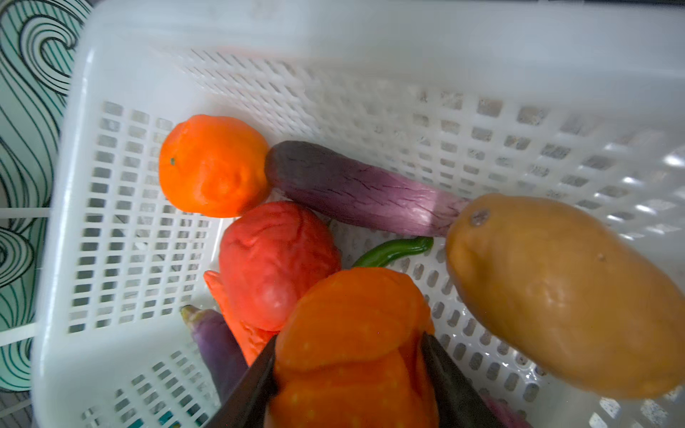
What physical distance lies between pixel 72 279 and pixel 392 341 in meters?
0.232

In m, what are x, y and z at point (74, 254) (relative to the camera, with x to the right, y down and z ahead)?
(-0.193, 0.028, 0.167)

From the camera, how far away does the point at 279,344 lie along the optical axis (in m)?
0.078

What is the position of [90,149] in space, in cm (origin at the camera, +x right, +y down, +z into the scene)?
(-17.1, -3.7, 15.7)

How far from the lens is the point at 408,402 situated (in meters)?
0.065

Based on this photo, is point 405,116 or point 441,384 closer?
point 441,384

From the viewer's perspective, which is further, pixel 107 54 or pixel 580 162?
pixel 107 54

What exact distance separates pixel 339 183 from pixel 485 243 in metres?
0.081

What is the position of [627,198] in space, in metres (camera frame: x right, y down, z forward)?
(0.089, -0.004, 0.078)

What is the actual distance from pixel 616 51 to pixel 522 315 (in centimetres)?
7.0

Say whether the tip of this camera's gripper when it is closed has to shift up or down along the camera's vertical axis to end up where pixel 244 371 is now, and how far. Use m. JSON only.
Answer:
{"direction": "down", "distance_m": 0.055}

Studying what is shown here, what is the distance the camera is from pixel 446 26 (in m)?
0.062

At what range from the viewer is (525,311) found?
78 mm

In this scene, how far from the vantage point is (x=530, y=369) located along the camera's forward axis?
5.30 inches

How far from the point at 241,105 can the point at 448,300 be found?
0.182 m

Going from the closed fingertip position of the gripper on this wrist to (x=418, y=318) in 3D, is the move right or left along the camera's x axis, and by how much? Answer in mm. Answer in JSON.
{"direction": "right", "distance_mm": 25}

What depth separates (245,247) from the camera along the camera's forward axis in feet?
0.436

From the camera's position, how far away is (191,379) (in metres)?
0.201

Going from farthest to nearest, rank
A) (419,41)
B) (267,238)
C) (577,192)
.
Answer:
(267,238) > (577,192) > (419,41)

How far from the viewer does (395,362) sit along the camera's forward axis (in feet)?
0.227

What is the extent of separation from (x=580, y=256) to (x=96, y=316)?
29.7cm

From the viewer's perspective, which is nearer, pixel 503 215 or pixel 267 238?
pixel 503 215

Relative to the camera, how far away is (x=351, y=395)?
6.3 cm

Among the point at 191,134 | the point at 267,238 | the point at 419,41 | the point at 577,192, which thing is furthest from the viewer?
the point at 191,134

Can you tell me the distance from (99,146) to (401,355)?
21.7 cm

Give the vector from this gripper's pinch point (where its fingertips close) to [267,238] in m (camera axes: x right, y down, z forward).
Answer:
(-0.045, -0.036, 0.038)

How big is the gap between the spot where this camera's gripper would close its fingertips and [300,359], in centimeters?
2.9
